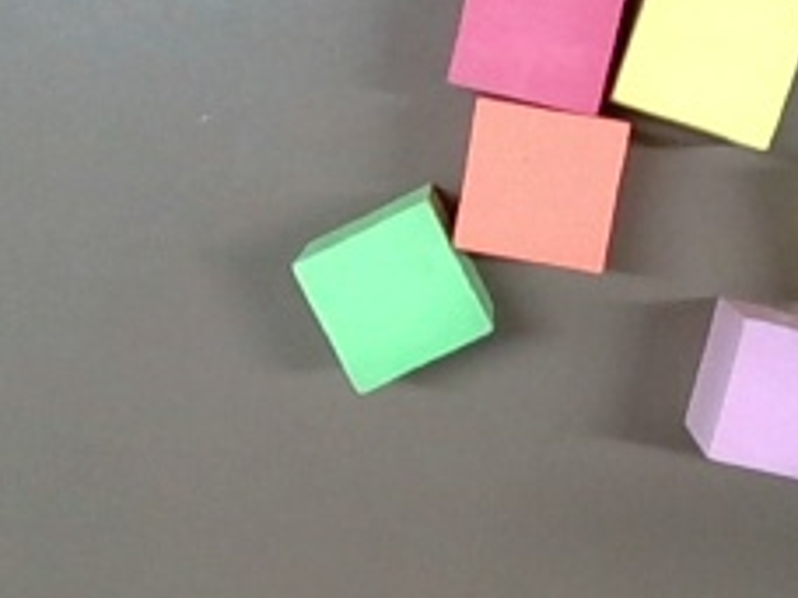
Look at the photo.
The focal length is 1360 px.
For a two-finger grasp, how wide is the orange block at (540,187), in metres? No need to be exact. 0.06m wide.
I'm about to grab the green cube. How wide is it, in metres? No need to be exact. Roughly 0.06m.
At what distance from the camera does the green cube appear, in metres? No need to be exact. 0.54m or so.
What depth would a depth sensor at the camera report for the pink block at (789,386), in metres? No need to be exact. 0.54m.
